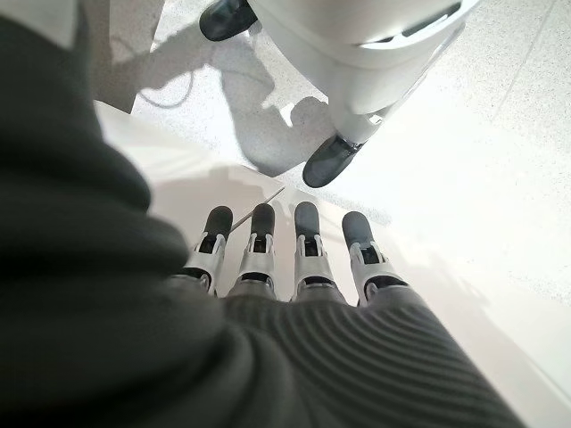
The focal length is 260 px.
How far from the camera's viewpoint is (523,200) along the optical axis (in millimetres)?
471

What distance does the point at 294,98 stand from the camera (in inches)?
20.15

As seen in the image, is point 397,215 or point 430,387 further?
point 397,215

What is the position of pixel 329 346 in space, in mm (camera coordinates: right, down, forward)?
(14, 28, 57)

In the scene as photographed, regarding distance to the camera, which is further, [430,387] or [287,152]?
[287,152]

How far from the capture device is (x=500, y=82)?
0.46 meters

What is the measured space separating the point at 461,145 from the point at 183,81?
551 mm

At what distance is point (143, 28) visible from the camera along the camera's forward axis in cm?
55.1

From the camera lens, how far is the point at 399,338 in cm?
6.0

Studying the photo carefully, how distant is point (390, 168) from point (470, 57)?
228 mm

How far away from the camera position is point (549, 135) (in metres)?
0.46

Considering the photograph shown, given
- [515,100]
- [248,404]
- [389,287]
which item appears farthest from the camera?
[515,100]

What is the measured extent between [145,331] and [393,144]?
1.810 feet

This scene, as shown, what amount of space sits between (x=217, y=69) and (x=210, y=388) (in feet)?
1.94

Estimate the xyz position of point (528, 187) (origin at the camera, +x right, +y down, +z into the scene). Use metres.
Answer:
(0.474, -0.050, 0.468)

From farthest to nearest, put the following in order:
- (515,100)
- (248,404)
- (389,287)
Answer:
1. (515,100)
2. (389,287)
3. (248,404)

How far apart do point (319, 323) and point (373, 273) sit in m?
0.04

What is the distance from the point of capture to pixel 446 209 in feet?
1.62

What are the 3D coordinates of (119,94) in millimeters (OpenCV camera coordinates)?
(-310, -263, 575)

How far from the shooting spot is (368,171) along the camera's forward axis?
51.7 centimetres

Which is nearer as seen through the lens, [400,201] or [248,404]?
[248,404]

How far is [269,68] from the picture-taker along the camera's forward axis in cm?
51.7

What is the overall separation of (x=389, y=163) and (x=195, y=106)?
0.40 meters
